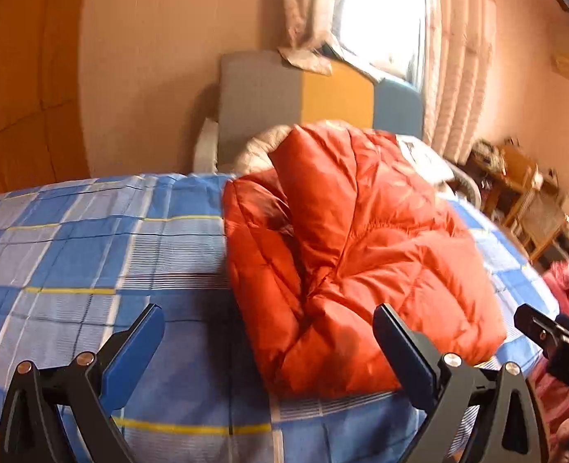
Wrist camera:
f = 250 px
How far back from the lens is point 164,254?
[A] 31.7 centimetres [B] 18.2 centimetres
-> [A]
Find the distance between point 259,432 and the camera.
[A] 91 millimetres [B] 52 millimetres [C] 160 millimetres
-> [C]
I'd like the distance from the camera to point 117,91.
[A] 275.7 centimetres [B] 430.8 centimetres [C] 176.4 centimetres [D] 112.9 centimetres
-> [D]
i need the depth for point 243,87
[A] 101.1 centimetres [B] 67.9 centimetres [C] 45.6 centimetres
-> [A]
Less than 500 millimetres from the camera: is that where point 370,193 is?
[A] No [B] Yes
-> [B]
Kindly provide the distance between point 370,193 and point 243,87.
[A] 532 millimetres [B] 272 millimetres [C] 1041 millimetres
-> [C]
